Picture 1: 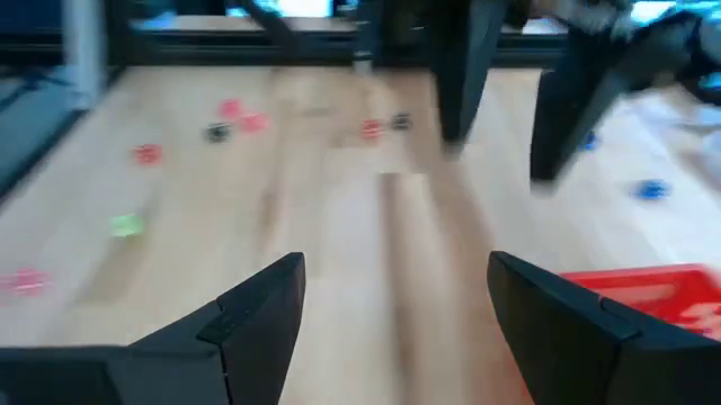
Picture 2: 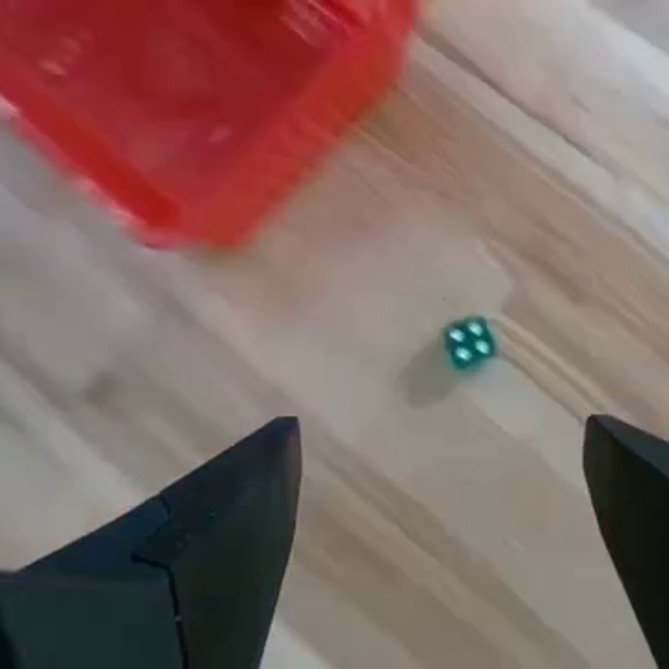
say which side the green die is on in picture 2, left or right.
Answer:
Right
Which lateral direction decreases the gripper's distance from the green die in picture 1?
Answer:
Left
